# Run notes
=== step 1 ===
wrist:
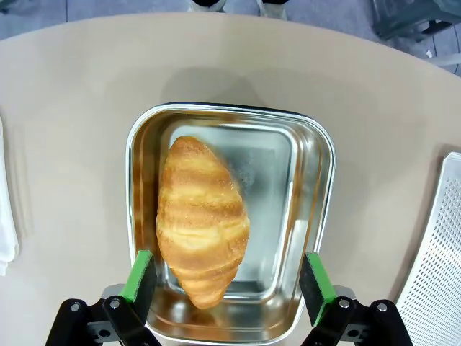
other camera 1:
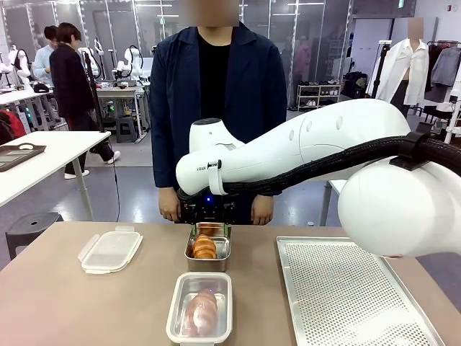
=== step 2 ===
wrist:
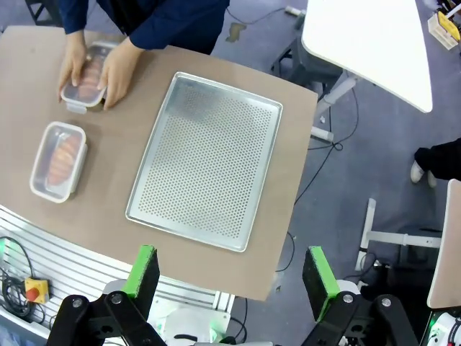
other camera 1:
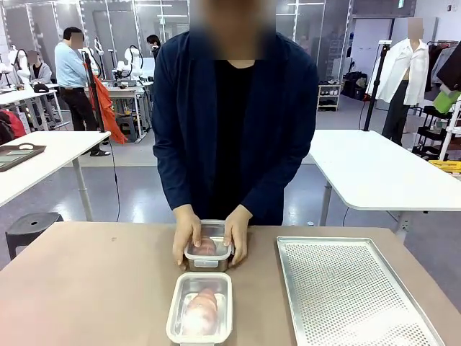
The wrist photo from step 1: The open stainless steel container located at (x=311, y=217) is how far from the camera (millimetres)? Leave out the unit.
173
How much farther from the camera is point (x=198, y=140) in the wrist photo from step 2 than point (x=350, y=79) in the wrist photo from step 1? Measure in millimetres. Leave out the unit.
465
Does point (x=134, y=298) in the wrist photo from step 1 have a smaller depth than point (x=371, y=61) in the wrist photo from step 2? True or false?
true
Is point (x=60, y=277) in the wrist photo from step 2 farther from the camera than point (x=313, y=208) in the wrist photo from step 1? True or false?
true
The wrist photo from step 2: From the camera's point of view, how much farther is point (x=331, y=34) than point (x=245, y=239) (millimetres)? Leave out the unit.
126
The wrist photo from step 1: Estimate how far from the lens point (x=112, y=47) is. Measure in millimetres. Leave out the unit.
176
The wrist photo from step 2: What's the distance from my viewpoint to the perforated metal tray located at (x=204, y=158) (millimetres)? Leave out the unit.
647
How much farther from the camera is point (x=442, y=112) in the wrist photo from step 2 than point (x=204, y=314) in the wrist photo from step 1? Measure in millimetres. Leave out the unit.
1686
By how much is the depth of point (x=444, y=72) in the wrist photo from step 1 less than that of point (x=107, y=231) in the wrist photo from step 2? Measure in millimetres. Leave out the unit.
415
